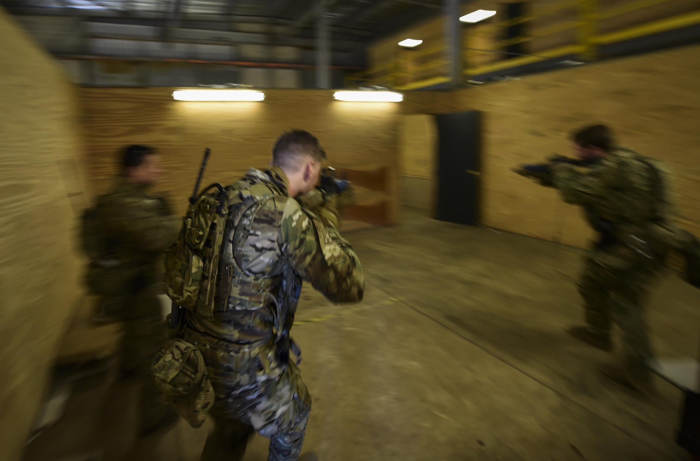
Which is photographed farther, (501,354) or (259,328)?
(501,354)

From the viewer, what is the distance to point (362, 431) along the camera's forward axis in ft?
7.18

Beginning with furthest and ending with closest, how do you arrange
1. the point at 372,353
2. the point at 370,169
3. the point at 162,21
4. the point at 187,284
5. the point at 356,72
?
the point at 356,72 → the point at 162,21 → the point at 370,169 → the point at 372,353 → the point at 187,284

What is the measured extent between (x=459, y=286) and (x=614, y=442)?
2.29 metres

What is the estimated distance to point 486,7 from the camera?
899cm

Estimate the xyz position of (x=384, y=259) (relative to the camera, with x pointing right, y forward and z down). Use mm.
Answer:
(464, 5332, 390)

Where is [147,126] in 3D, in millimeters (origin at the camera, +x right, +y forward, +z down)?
(-2612, 5059, -1346)

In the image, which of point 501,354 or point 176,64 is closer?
point 501,354

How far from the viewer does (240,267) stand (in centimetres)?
127

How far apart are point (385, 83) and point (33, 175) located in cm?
1123

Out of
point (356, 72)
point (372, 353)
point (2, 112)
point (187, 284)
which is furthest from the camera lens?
point (356, 72)

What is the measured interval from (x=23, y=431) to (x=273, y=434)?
150 cm

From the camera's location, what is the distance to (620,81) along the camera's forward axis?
15.6 feet

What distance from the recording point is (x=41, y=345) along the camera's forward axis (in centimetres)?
242

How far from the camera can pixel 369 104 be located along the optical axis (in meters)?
6.41

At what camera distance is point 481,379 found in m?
2.62

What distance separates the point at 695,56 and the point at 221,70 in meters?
11.2

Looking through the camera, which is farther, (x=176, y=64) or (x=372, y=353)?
(x=176, y=64)

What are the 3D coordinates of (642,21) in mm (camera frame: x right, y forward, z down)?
(4688, 6293, -3348)

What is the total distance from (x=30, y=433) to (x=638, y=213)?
3.62 m

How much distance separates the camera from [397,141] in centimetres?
677

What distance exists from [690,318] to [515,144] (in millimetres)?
3485

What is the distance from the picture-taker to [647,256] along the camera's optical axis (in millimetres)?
2332
